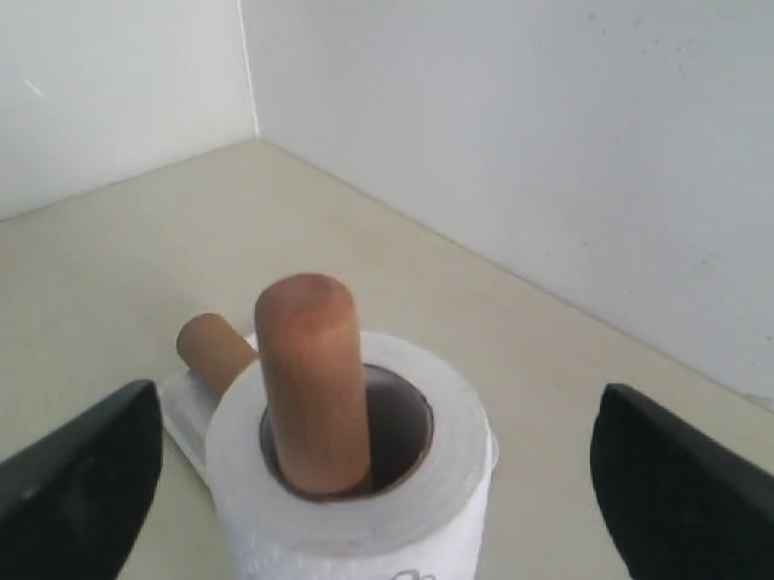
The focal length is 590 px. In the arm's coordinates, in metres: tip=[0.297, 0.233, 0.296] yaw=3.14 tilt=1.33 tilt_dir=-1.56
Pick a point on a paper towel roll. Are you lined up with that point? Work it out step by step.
Paper towel roll: pixel (415, 531)
Going straight down, the gripper lands at: (389, 535)
Error right in the picture ≈ 0.006 m
Error up in the picture ≈ 0.000 m
Picture right, in the arm's axes = (cos(yaw), sin(yaw)) = (cos(3.14), sin(3.14)) = (-1.000, 0.002)
Picture up, in the arm's axes = (-sin(yaw), cos(yaw)) = (-0.002, -1.000)
Move = error right × picture right + error up × picture up = 0.006 × (-1.000, 0.002) + 0.000 × (-0.002, -1.000) = (-0.006, 0.000) m
New position = tip + move = (0.297, 0.233) + (-0.006, 0.000) = (0.291, 0.233) m
Length of the move = √((-0.006)² + 0.000²) = 0.006 m
Lined up (within 0.02 m)? 0.006 < 0.02, so yes
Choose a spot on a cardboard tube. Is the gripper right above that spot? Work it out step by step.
Cardboard tube: pixel (307, 329)
Going straight down, the gripper lands at: (389, 535)
Error right in the picture ≈ -0.016 m
Error up in the picture ≈ 0.019 m
Picture right, in the arm's axes = (cos(yaw), sin(yaw)) = (cos(3.14), sin(3.14)) = (-1.000, 0.002)
Picture up, in the arm's axes = (-sin(yaw), cos(yaw)) = (-0.002, -1.000)
Move = error right × picture right + error up × picture up = -0.016 × (-1.000, 0.002) + 0.019 × (-0.002, -1.000) = (0.016, -0.019) m
New position = tip + move = (0.297, 0.233) + (0.016, -0.019) = (0.313, 0.214) m
Length of the move = √(0.016² + (-0.019)²) = 0.025 m
Lined up (within 0.02 m)? 0.025 ≥ 0.02, so no
